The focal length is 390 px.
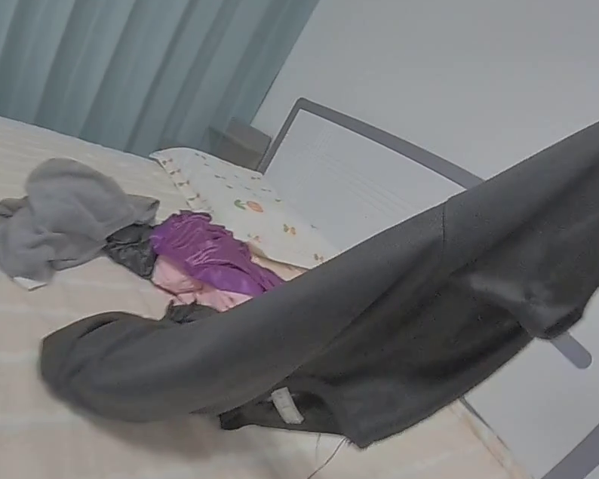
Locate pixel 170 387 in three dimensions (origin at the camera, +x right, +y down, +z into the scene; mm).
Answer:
(-88, 102, 249)

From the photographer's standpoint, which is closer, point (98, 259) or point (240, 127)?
point (98, 259)

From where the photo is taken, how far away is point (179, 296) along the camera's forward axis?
1.948 feet

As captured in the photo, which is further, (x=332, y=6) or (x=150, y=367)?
(x=332, y=6)

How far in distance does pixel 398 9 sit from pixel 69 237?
138.9cm

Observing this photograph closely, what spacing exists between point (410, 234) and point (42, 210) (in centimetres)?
44.1

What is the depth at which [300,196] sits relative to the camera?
140.4cm

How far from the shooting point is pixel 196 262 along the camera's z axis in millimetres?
583

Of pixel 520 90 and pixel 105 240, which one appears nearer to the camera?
pixel 105 240

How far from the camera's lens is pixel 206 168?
120.5 centimetres

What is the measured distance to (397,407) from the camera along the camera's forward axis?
24.2 cm

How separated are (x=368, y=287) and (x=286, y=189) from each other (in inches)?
50.06

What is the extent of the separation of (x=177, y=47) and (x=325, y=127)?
70.9 cm

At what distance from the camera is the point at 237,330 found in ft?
0.79

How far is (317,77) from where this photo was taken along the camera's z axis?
5.231ft

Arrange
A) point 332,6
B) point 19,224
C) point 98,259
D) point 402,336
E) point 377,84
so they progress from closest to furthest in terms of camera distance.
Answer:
1. point 402,336
2. point 19,224
3. point 98,259
4. point 377,84
5. point 332,6

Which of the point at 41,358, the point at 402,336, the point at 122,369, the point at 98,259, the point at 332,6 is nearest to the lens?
the point at 402,336

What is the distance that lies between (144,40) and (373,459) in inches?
63.12

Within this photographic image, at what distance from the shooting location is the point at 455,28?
1175 millimetres

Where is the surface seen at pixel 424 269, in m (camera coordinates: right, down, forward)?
(0.067, 0.015, 0.212)

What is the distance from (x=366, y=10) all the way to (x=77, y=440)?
1.69 m

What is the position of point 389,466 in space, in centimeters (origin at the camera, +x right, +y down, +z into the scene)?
(14.0, 30.9, 49.4)

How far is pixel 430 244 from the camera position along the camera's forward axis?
0.21 metres
